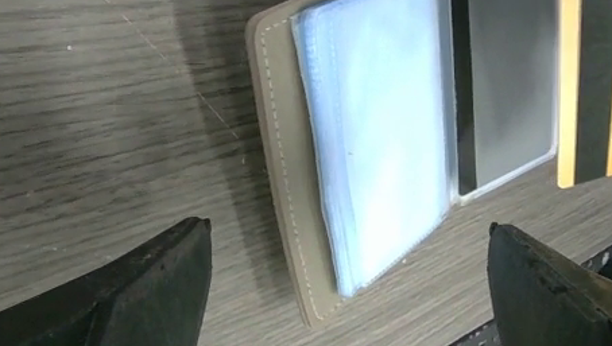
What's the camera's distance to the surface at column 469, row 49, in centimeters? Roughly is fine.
About 20 centimeters
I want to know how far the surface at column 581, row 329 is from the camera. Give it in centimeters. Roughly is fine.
About 8 centimeters
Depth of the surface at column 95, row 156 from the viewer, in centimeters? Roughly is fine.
About 15 centimeters
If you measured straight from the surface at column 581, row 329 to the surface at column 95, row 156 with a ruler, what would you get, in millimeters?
About 117 millimeters
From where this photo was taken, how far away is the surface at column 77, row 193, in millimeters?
About 149 millimeters
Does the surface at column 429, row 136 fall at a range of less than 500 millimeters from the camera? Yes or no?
Yes
